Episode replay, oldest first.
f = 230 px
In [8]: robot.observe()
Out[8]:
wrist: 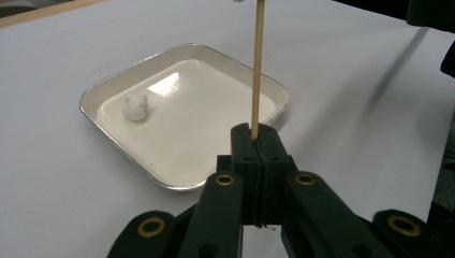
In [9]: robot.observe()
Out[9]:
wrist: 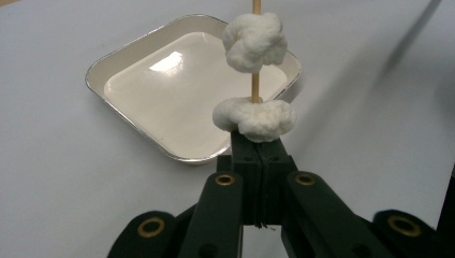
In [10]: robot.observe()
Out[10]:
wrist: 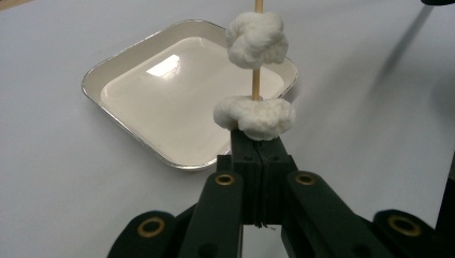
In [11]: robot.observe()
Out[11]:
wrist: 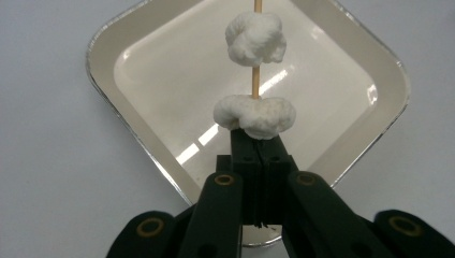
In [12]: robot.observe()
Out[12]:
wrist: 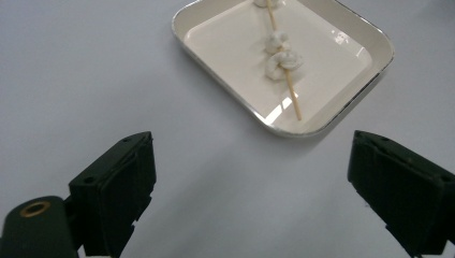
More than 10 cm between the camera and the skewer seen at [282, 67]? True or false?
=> True.
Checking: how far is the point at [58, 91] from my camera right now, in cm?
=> 17.0 cm.
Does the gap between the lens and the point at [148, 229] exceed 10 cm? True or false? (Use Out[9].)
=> False.
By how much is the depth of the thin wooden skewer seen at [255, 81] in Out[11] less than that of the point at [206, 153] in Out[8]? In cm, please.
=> 8.7 cm.
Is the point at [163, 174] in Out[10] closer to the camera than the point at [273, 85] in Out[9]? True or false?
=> True.
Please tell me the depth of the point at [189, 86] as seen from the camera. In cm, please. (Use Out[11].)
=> 14.4 cm.
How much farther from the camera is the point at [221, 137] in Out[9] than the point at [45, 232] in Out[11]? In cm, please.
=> 6.4 cm.
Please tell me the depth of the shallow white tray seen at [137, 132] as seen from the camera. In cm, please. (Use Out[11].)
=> 11.8 cm.
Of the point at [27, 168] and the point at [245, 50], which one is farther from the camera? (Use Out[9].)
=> The point at [27, 168].
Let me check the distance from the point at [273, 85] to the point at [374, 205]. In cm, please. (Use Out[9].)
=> 12.5 cm.
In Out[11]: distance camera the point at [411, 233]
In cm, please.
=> 5.4 cm.
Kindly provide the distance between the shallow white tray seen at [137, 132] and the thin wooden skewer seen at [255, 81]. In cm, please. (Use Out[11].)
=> 6.5 cm.
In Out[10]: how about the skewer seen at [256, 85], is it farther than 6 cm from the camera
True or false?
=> True.
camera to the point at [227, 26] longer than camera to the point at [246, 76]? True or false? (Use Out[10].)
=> True.
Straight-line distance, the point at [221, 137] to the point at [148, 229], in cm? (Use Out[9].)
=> 12.7 cm.
